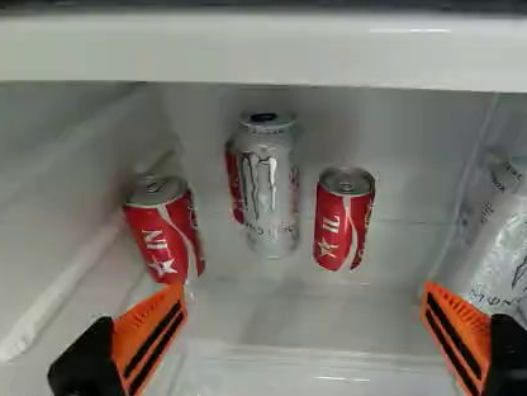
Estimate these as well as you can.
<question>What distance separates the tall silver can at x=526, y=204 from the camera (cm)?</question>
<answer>~20.5 cm.</answer>
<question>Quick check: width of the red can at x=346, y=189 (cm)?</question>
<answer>~5.3 cm.</answer>
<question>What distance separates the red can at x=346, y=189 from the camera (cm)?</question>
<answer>~28.2 cm.</answer>
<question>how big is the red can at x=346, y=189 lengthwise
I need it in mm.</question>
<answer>~105 mm.</answer>
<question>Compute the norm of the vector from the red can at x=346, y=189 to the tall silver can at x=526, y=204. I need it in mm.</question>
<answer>~137 mm.</answer>
